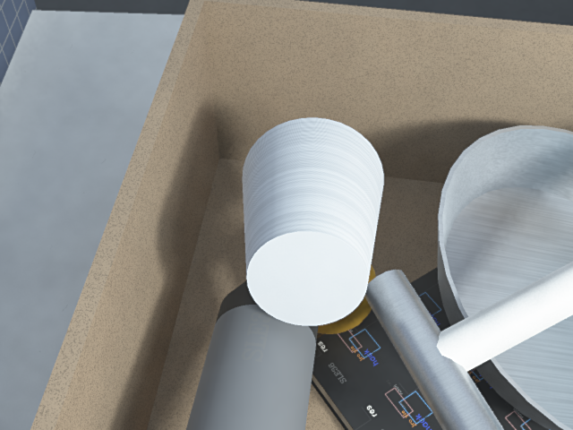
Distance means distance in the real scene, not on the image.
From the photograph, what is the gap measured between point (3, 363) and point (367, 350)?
0.871 feet

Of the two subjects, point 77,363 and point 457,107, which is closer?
point 77,363

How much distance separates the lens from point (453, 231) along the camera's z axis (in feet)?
1.602

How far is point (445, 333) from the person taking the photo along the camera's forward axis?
0.380 meters

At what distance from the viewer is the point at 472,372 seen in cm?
49.3

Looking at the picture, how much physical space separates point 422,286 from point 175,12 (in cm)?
192.2

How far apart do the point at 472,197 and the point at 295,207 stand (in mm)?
192

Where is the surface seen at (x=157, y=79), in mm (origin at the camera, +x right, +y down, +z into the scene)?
(-130, -136, 706)

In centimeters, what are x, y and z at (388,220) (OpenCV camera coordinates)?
(8.6, 0.5, 59.6)

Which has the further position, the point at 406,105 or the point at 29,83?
the point at 29,83

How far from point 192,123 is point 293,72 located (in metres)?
0.093

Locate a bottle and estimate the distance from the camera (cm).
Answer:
(254, 370), 36.7 cm

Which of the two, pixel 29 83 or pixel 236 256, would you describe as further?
pixel 29 83

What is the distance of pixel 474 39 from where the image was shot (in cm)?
50.0

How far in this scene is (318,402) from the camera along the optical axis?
19.52 inches

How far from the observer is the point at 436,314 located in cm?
52.0

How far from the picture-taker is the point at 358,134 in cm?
42.8

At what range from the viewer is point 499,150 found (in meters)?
0.503
